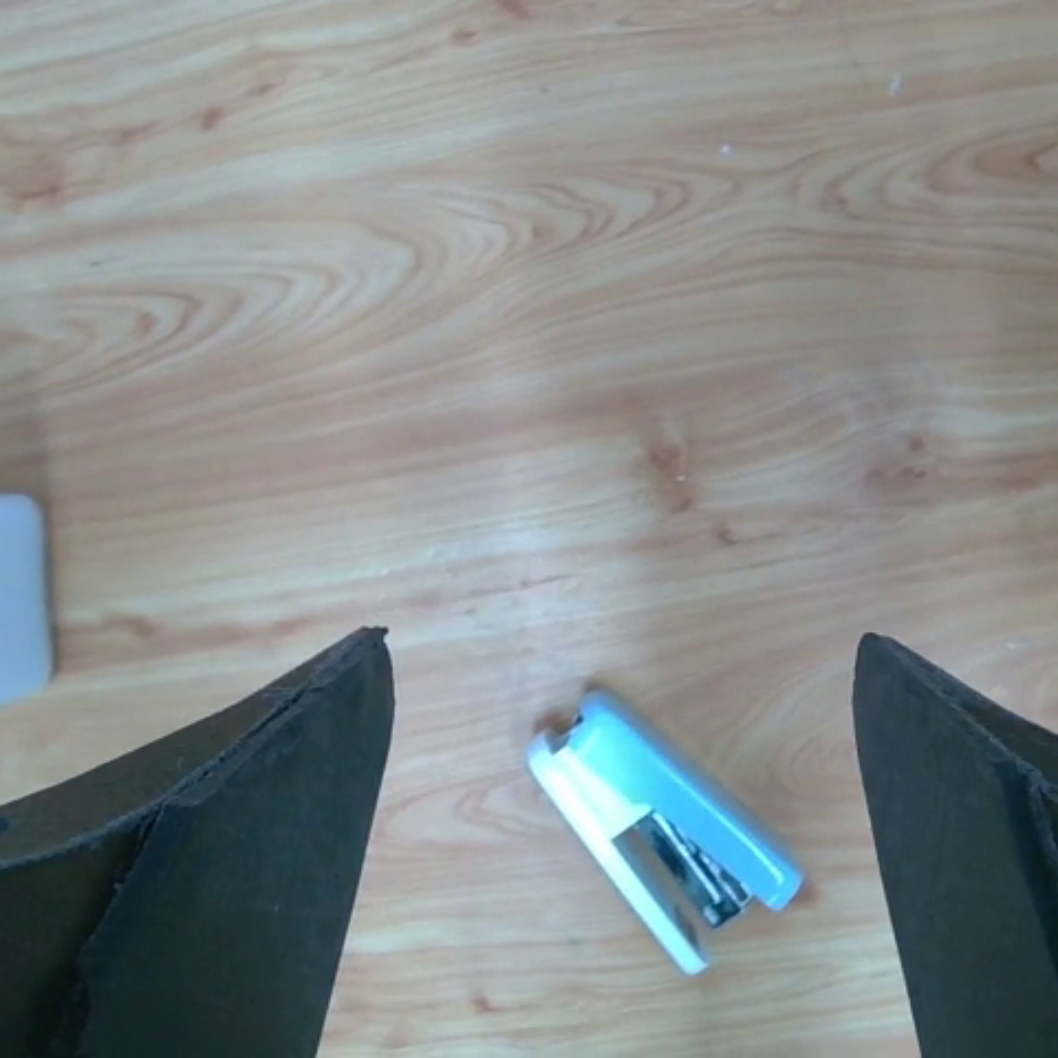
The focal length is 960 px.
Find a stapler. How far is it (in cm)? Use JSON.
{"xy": [693, 860], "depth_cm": 34.1}
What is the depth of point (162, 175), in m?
0.35
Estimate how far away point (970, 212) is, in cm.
34.5
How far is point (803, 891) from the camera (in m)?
0.37
